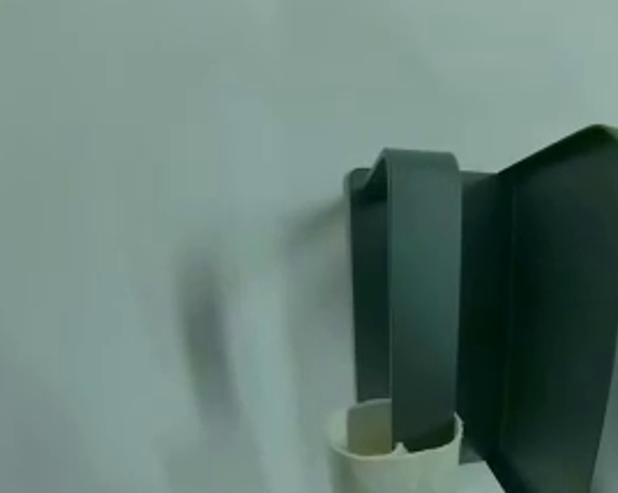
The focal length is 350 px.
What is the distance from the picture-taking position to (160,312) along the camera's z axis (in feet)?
0.578

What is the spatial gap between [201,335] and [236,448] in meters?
0.066

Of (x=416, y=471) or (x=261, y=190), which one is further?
(x=261, y=190)

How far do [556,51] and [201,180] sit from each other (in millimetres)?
208

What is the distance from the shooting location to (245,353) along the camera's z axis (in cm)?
17.4

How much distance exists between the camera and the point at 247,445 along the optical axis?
173 mm

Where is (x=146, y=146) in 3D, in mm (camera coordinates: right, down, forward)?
(-81, -52, 178)

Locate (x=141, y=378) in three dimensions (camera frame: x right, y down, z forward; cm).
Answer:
(-9.2, 6.6, 17.6)

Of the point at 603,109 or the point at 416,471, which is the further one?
the point at 603,109

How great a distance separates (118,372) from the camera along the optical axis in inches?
6.96

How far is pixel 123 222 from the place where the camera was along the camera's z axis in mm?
178

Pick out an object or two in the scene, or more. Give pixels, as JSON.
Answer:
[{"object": "grey holder", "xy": [566, 312]}]

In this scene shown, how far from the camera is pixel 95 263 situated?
7.02 inches

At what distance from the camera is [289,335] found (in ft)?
0.568

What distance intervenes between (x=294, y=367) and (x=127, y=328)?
9.0cm

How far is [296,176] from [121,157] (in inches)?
3.54

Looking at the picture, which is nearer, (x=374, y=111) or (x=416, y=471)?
(x=416, y=471)

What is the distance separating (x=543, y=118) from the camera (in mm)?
168
